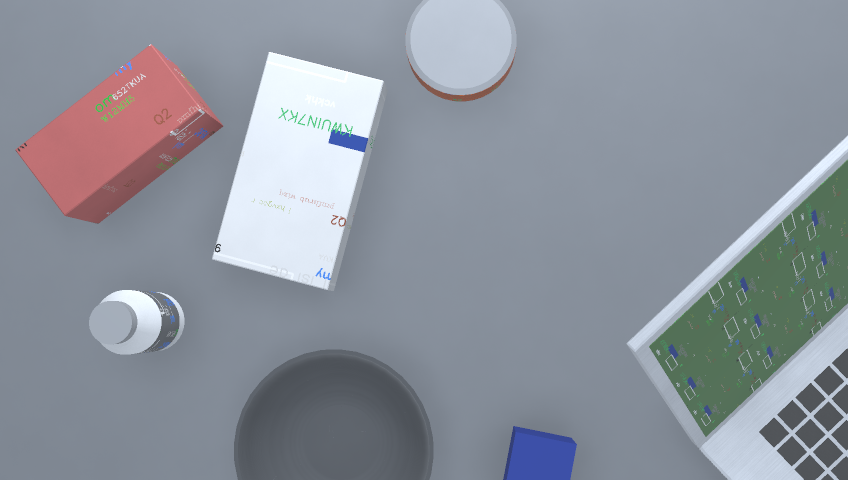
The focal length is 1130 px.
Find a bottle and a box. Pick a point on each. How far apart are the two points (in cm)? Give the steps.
Bottle: at (137, 322), depth ≈ 79.3 cm
Box: at (119, 137), depth ≈ 82.3 cm
Offset in the image plane ≈ 13.4 cm
Depth offset = 82.3 - 79.3 = 3.0 cm
Straight-line distance = √(offset in the image plane² + depth offset²) = √(13.4² + 3.0²) = 13.7 cm
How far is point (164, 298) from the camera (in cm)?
86.1
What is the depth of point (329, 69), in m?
0.856
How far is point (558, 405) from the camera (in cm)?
87.2
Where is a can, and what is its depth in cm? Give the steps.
Location: (461, 47)
Edges: (406, 51), (515, 51)
Size in the image = 515 - 406 = 109 px
Real size ≈ 8.3 cm
Depth = focal length × real size / size in the image = 1130 × 8.3 / 109 = 86.0 cm
